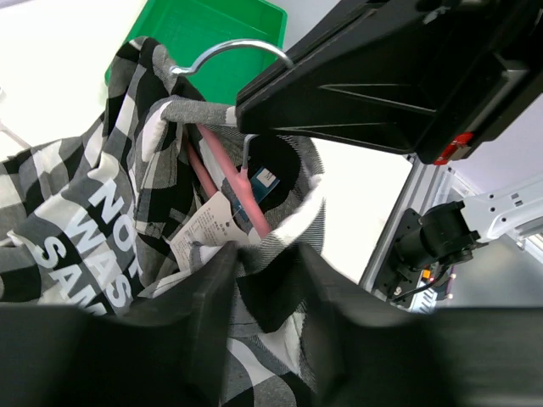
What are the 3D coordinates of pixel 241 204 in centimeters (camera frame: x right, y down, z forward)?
(-1.6, -0.1, 16.5)

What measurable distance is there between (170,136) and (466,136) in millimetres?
155

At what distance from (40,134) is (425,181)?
2.298 ft

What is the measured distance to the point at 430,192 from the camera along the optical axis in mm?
706

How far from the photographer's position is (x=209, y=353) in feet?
0.227

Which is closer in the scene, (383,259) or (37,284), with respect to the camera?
(37,284)

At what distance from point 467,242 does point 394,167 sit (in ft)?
0.927

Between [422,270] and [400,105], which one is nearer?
[400,105]

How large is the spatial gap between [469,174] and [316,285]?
81.6 cm

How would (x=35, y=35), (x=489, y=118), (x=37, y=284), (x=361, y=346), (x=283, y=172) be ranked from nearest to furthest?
(x=361, y=346) → (x=489, y=118) → (x=283, y=172) → (x=37, y=284) → (x=35, y=35)

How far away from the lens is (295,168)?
159mm

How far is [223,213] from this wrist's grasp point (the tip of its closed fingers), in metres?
0.040

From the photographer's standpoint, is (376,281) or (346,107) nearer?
(346,107)

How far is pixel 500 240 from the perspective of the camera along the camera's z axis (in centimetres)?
72.9

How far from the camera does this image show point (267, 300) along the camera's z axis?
0.487 feet

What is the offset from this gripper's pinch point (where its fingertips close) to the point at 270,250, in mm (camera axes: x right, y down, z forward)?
(1, -1, -14)

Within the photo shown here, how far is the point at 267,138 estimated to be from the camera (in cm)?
16.3

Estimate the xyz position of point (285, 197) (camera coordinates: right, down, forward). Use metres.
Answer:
(0.006, -0.004, 0.169)

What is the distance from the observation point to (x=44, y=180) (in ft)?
1.207

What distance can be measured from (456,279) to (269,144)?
0.600m

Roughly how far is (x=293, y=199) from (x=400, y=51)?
0.260 feet

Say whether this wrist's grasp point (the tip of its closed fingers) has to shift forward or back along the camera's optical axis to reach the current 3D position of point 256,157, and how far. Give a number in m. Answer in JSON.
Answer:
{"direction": "forward", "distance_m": 0.020}

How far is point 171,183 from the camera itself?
21.2 cm

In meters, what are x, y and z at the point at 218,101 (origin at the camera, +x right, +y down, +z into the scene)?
(-0.097, -0.188, 0.590)

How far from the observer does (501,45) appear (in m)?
0.106

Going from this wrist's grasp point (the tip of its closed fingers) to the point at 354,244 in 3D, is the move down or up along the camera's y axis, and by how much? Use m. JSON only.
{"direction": "down", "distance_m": 0.046}

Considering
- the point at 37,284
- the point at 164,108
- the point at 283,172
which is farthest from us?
the point at 37,284
